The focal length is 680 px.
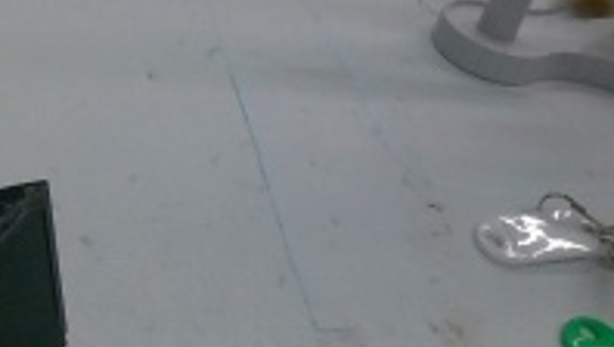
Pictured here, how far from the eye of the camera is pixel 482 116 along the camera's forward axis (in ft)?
0.993

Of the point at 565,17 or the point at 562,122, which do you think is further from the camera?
the point at 565,17

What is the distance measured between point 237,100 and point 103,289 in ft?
0.344

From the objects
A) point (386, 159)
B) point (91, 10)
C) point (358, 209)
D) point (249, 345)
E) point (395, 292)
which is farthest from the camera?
point (91, 10)

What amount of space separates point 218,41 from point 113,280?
139mm

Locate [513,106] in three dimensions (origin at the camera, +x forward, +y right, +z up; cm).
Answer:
(31.5, 9.7, 3.1)

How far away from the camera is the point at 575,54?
34.1cm

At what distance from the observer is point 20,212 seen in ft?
0.257

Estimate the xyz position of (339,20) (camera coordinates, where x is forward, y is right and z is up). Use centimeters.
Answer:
(34.0, 1.7, 7.8)

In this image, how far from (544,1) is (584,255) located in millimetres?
199

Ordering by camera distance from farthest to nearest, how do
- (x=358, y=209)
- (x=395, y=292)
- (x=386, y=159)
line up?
(x=386, y=159), (x=358, y=209), (x=395, y=292)

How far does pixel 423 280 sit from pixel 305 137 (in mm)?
75

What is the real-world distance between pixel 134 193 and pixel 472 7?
0.710 ft

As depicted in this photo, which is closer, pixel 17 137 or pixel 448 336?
pixel 448 336

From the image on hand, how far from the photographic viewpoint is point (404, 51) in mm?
330

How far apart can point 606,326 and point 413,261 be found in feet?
0.215

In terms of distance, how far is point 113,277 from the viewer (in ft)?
0.638

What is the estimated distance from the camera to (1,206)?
0.080 meters

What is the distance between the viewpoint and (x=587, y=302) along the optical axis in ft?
0.750

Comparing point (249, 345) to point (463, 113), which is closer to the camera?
point (249, 345)

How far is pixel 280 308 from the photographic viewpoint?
7.82 inches

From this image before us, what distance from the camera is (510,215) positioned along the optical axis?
254 millimetres

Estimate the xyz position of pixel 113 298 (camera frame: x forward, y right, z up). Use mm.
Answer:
(189, -54, -35)
